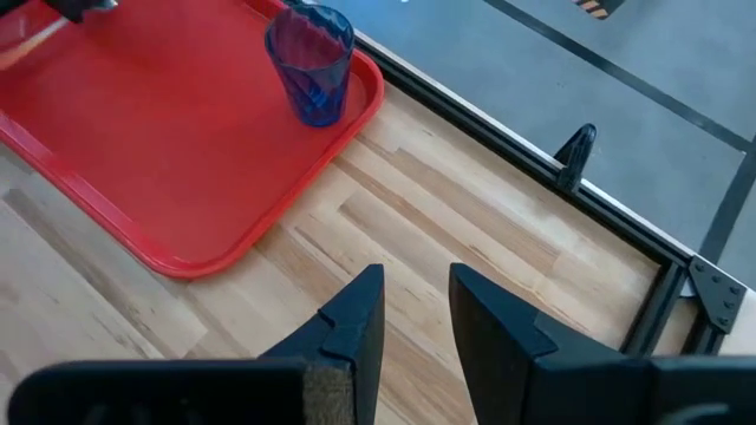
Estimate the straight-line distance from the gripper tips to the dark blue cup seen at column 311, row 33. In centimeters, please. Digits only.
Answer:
39.0
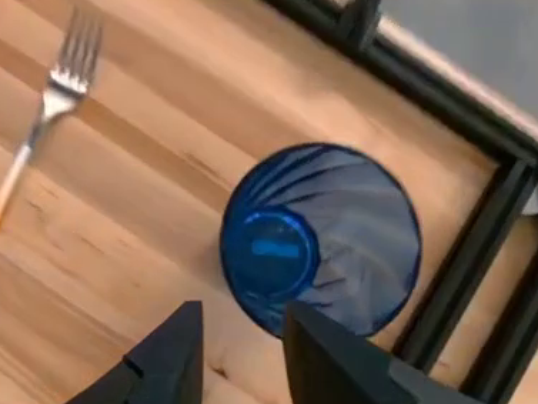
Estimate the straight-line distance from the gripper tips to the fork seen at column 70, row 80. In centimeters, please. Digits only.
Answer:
25.6
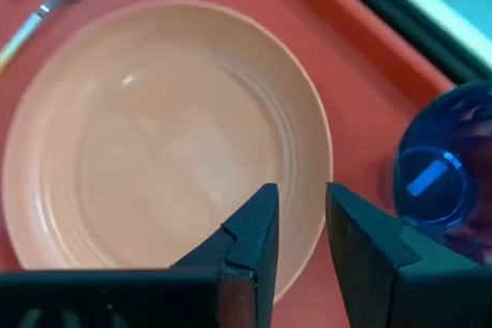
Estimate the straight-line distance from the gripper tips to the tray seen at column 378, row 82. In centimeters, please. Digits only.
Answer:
18.5
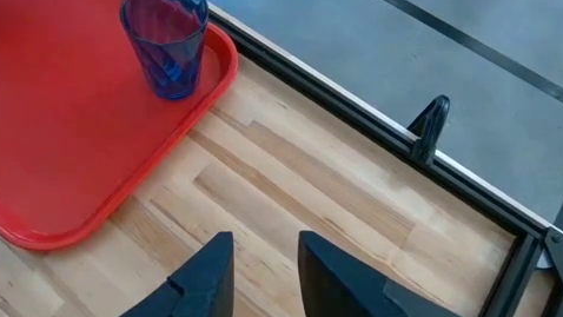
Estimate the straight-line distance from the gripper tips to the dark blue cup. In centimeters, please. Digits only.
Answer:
39.3
